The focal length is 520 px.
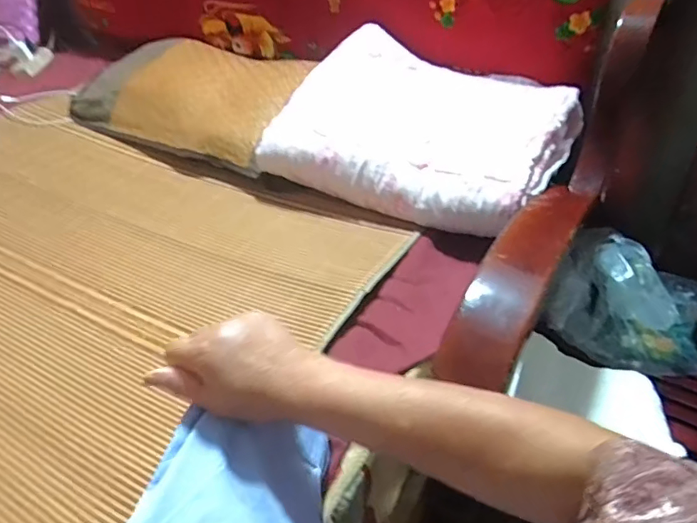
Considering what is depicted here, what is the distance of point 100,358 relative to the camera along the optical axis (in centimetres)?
65.3

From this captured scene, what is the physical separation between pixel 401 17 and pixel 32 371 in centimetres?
82.6

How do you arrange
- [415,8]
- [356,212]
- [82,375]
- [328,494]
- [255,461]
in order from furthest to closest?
[415,8], [356,212], [82,375], [328,494], [255,461]

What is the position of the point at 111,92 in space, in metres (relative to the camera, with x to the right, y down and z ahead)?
(-0.523, -0.374, 1.152)

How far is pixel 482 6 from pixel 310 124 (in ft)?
1.203

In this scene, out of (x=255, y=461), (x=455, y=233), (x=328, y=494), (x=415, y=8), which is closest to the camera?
(x=255, y=461)

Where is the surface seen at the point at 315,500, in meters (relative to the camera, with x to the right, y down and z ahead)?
(-0.028, 0.201, 0.439)

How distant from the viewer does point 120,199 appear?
91.2 cm

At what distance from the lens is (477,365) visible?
48.1 cm

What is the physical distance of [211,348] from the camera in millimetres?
406

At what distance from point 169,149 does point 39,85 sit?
58.5 centimetres

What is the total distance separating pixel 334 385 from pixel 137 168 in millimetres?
769

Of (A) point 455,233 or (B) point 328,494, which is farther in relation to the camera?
(A) point 455,233

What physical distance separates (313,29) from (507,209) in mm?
686

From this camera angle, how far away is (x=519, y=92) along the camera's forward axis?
35.44 inches

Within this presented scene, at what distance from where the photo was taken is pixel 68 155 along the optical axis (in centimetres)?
104.0

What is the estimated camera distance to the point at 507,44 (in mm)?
905

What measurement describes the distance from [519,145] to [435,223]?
166 mm

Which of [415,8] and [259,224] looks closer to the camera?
[259,224]

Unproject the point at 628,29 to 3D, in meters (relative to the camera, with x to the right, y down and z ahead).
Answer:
(0.389, -0.321, 0.723)

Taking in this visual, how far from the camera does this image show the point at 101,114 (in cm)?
112.0

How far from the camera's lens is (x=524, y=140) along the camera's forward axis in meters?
0.759

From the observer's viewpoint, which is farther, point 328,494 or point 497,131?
point 497,131
